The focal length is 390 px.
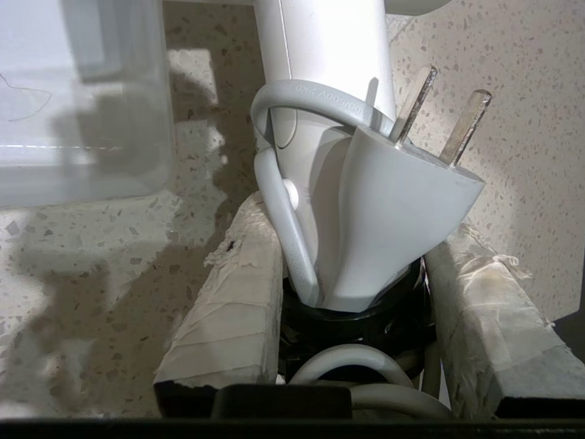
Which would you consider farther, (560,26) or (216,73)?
(560,26)

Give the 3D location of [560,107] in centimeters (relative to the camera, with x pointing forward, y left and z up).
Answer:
(26.0, -18.6, 7.8)

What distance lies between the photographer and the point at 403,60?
19.5 cm

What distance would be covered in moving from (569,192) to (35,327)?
335 millimetres

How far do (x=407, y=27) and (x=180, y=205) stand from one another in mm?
140

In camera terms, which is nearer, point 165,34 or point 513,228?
point 165,34

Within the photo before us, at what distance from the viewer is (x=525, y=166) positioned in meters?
0.252

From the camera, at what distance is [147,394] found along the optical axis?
0.176m

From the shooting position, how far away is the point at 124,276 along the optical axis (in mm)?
165

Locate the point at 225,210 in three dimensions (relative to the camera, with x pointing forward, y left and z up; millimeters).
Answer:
(178, 30, 4)

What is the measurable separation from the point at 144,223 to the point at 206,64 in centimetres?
7.1

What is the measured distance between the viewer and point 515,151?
0.246m

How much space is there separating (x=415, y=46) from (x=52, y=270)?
19.2 cm

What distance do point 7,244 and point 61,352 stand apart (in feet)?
0.152

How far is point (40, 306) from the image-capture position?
6.09 inches

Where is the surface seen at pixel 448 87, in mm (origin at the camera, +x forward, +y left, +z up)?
(213, -86, 73)

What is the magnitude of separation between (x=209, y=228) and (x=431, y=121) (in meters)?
0.132

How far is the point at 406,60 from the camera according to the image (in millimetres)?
196

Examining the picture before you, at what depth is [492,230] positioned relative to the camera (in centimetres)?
24.8

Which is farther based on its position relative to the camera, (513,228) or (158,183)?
(513,228)

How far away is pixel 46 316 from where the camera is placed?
0.156m
